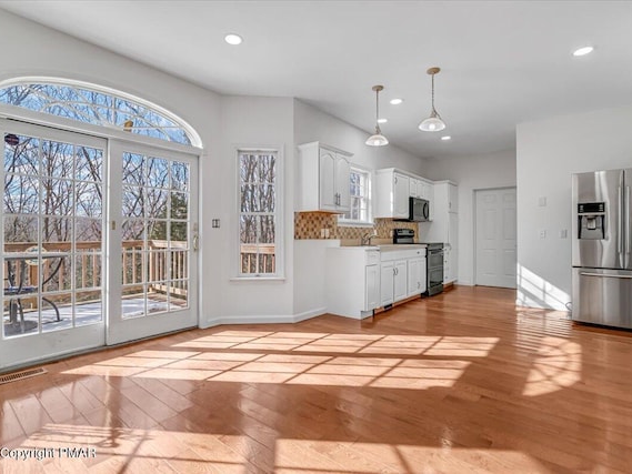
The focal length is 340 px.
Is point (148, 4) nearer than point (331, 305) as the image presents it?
Yes

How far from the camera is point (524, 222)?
543 centimetres

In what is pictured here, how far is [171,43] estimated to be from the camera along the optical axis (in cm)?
312

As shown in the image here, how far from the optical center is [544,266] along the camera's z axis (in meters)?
5.27

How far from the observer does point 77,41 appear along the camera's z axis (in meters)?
3.01

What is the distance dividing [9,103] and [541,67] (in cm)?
500

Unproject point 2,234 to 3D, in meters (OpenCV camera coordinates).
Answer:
(-2.51, -0.02, 2.66)

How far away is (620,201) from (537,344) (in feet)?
6.76

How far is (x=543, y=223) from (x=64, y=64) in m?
6.30

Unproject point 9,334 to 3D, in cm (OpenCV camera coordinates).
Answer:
(-250, 80, 271)

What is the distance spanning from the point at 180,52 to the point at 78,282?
2.40 metres

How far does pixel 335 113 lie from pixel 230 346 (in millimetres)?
3530

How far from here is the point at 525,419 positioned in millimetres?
2091

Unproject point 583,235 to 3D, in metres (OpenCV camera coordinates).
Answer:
(3.31, -0.01, 4.25)

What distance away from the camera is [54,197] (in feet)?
9.74

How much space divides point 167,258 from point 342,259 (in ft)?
7.40

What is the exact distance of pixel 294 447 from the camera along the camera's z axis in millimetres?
1781

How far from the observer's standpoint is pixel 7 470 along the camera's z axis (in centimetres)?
158

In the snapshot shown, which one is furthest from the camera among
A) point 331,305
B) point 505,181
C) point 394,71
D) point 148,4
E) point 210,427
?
point 505,181

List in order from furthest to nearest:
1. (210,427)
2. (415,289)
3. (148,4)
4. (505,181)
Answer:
(505,181) → (415,289) → (148,4) → (210,427)

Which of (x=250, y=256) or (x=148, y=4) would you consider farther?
(x=250, y=256)

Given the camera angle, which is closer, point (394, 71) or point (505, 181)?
point (394, 71)

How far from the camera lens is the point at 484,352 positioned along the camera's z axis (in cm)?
327
